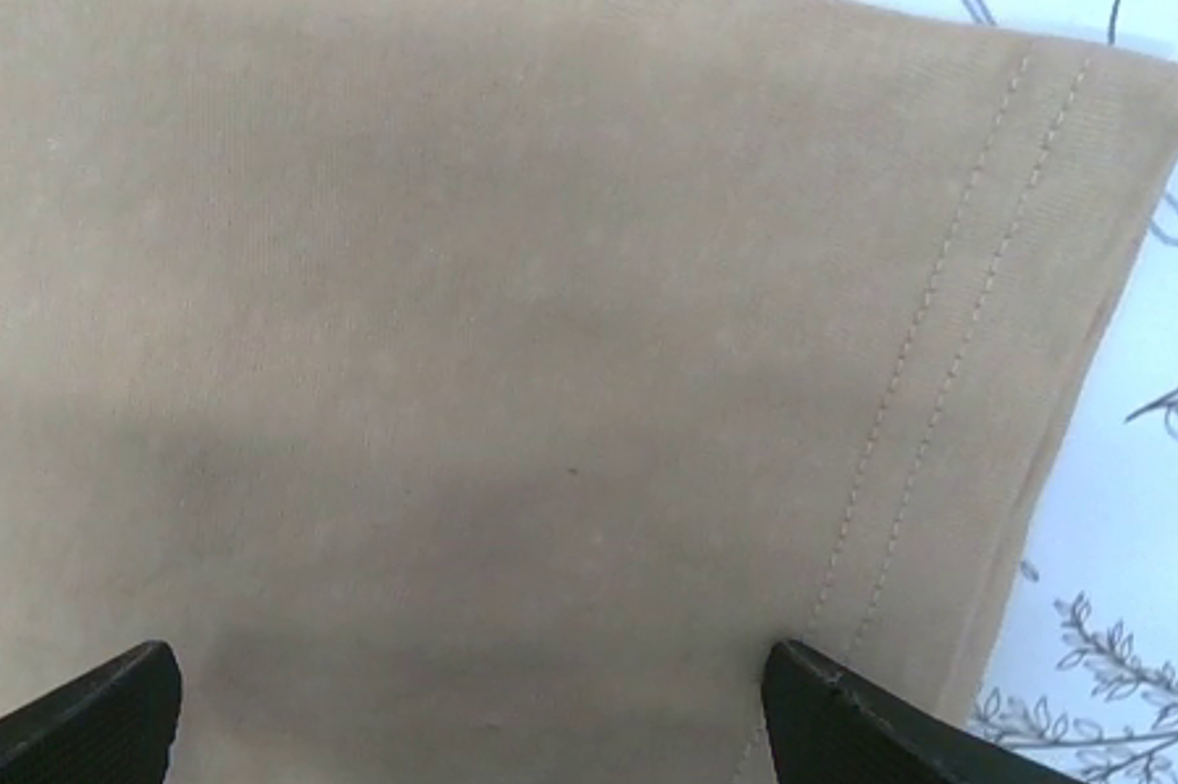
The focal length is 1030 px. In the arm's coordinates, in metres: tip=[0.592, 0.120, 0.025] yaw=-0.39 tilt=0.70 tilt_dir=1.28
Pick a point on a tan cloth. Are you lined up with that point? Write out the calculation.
Tan cloth: pixel (468, 329)
Spot straight below the gripper: (473, 649)
Gap right in the picture ≈ -0.001 m
Gap up in the picture ≈ 0.047 m
Picture right, in the arm's axes = (cos(yaw), sin(yaw)) = (cos(-0.39), sin(-0.39)) = (0.925, -0.380)
Picture up, in the arm's axes = (-sin(yaw), cos(yaw)) = (0.380, 0.925)
Move = gap right · picture right + gap up · picture up = -0.001 · (0.925, -0.380) + 0.047 · (0.380, 0.925) = (0.017, 0.044) m
Goal = tip + move = (0.592, 0.120) + (0.017, 0.044) = (0.609, 0.164) m
Distance to move = √(0.017² + 0.044²) = 0.047 m
Lined up (within 0.02 m)? 0.047 ≥ 0.02, so no
